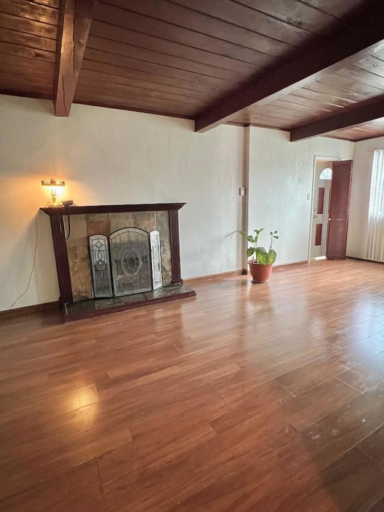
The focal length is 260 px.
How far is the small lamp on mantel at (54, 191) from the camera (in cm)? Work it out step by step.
Endpoints: (52, 178), (52, 206)
Actual size ≈ 33.0 cm
Size in pixels = 206 - 178 = 28 px
Distance = focal length · actual size / size in pixels = 260 · 33.0 / 28 = 306.4 cm
